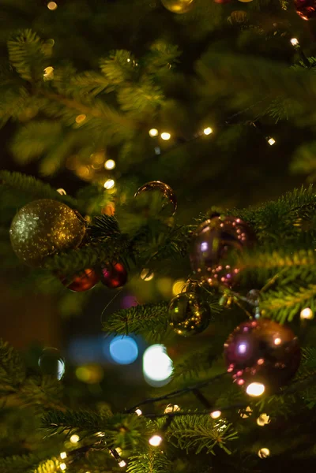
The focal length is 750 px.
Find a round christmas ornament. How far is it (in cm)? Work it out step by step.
Position in the image: (261, 355)
Edge pixels: (227, 366), (298, 343)
Apparent size = sqrt((298 - 227)^2 + (366 - 343)^2) = 75 px
Real size: about 7.5 cm
Distance = focal length * real size / apparent size = 750 * 7.5 / 75 = 75.0 cm
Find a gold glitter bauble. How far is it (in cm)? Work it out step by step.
Position in the image: (44, 231)
Edge pixels: (11, 243), (77, 217)
Apparent size = sqrt((77 - 11)^2 + (243 - 217)^2) = 71 px
Real size: about 8.2 cm
Distance = focal length * real size / apparent size = 750 * 8.2 / 71 = 86.6 cm
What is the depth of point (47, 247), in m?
0.853
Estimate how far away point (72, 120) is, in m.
0.981
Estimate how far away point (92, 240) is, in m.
0.888
